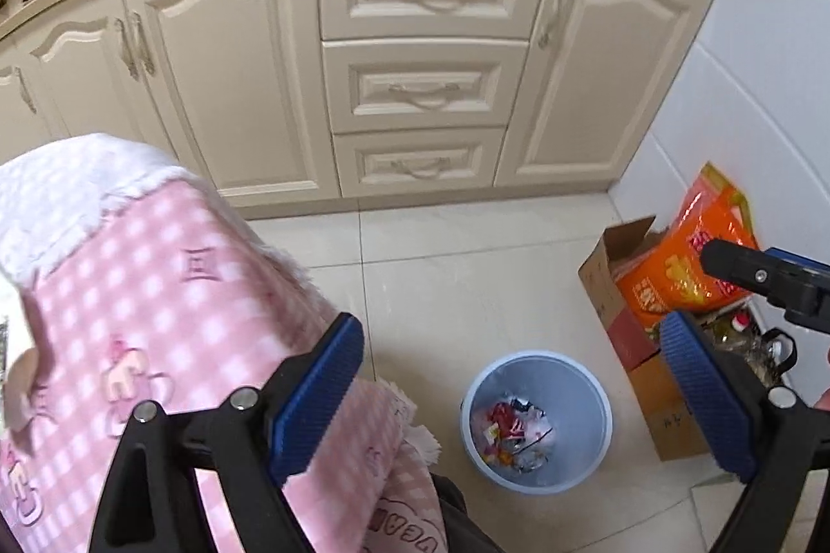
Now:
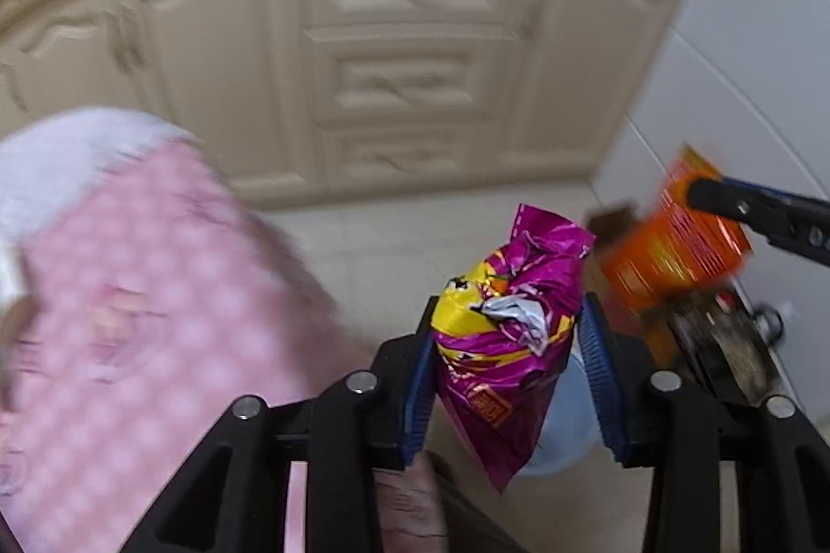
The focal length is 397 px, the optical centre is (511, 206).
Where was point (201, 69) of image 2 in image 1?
[215, 77]
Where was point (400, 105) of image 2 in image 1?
[417, 115]
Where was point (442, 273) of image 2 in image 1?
[457, 284]
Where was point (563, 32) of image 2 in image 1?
[585, 43]
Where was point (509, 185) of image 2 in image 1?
[528, 195]
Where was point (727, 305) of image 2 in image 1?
[743, 327]
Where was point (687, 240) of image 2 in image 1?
hidden
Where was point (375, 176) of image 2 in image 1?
[391, 185]
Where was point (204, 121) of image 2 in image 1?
[218, 127]
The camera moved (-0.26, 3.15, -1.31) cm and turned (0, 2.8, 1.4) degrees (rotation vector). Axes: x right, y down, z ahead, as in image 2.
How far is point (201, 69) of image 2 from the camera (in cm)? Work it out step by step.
In image 1: (215, 77)
Lens distortion: too large to triangulate
Depth: about 56.4 cm
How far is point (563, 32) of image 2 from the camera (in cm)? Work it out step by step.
In image 1: (585, 43)
Lens distortion: too large to triangulate
Depth: about 79.9 cm
